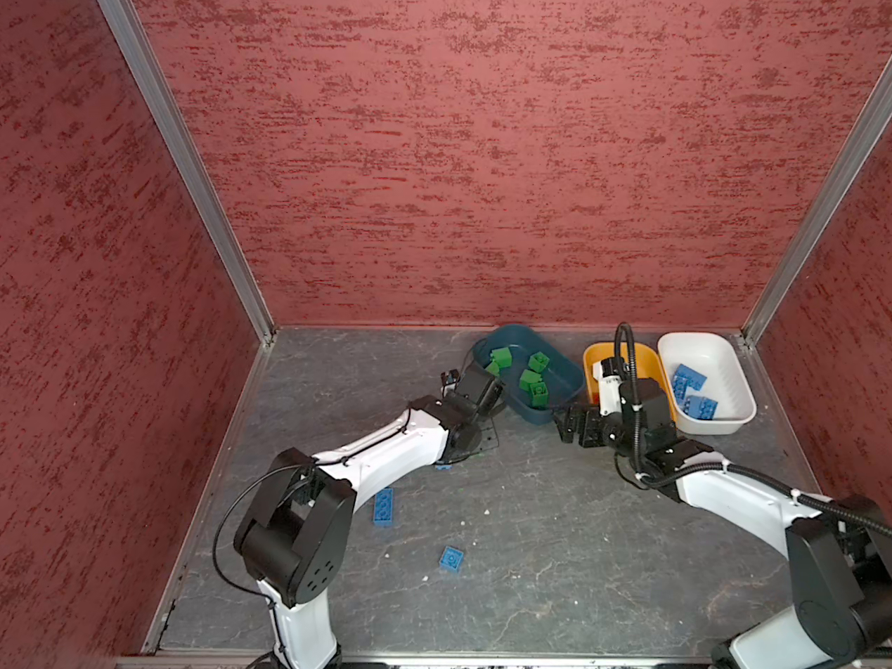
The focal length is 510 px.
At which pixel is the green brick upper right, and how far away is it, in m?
(530, 380), 1.106 m
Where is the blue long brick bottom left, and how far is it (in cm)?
(451, 558), 87.5 cm
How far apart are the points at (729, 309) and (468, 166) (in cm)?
72.0
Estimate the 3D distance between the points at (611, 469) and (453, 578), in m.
0.369
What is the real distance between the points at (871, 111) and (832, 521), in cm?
74.9
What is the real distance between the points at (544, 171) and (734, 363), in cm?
57.4
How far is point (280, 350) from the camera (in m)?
1.210
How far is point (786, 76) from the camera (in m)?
0.827
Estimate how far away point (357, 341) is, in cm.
122.1
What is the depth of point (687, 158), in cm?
93.1
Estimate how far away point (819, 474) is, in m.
1.033
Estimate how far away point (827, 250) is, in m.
1.013
